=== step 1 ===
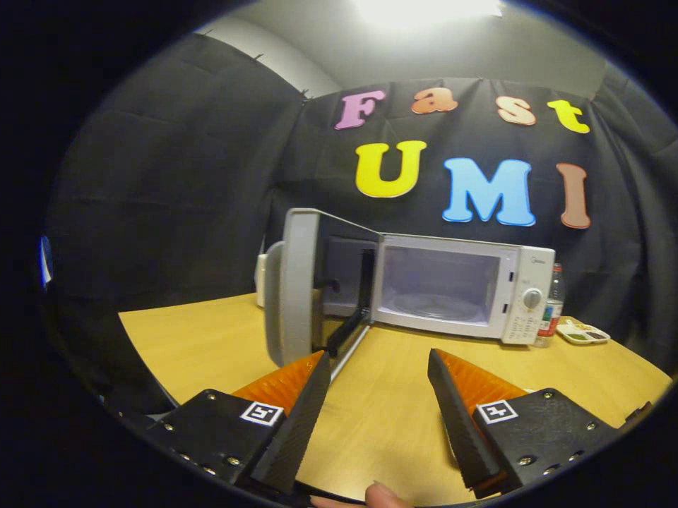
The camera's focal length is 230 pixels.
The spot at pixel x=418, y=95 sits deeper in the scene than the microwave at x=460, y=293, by 25.1 cm.
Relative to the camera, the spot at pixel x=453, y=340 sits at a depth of 41.6 cm.
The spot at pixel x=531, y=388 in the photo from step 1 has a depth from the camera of 19.0 cm.
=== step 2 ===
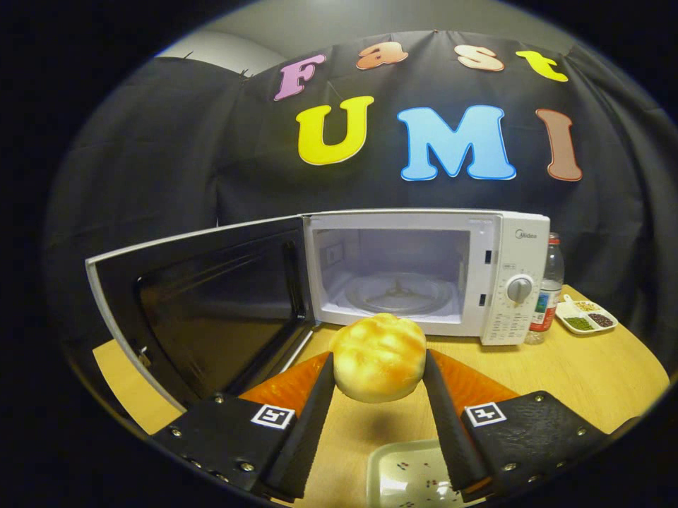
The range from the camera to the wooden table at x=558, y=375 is 16.8 cm.
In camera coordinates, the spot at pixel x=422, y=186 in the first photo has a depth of 80.1 cm.
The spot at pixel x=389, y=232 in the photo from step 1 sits 86.4 cm from the camera.
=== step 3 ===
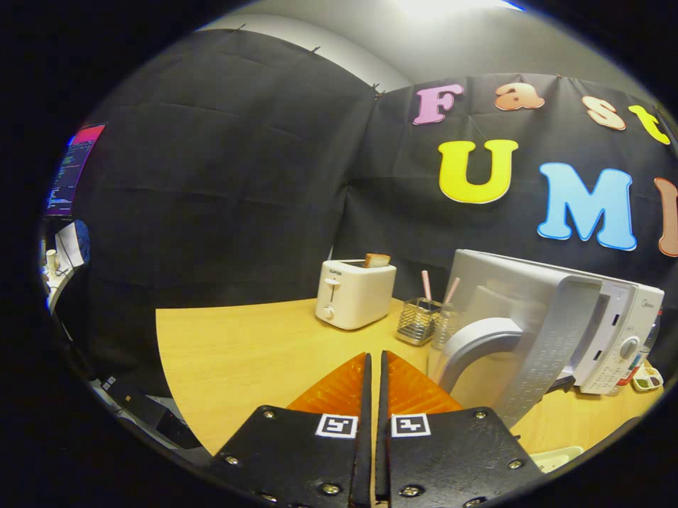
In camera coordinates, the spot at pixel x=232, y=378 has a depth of 26.9 cm.
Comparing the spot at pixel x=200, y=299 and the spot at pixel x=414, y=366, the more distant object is the spot at pixel x=200, y=299.
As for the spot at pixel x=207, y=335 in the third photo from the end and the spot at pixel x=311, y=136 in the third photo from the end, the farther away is the spot at pixel x=311, y=136 in the third photo from the end.
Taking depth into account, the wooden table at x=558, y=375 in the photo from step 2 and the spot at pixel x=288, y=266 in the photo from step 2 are 45.9 cm apart.
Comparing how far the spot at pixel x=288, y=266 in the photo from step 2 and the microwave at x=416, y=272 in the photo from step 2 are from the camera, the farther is the microwave at x=416, y=272 in the photo from step 2.
